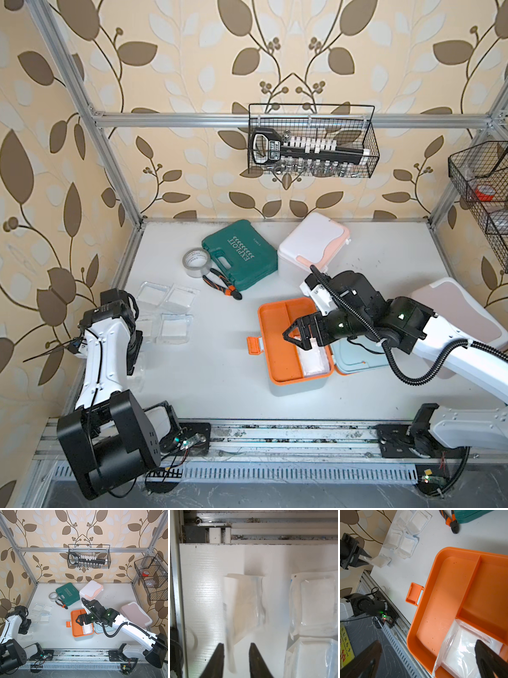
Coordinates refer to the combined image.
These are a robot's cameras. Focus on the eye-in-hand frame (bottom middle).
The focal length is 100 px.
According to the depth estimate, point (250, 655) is 0.098m from the camera.
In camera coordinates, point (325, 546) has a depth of 0.180m.
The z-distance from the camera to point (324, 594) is 0.191m.
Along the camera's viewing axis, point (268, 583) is 0.178m out.
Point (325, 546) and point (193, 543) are 0.219m apart.
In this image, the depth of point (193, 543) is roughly 0.148m.
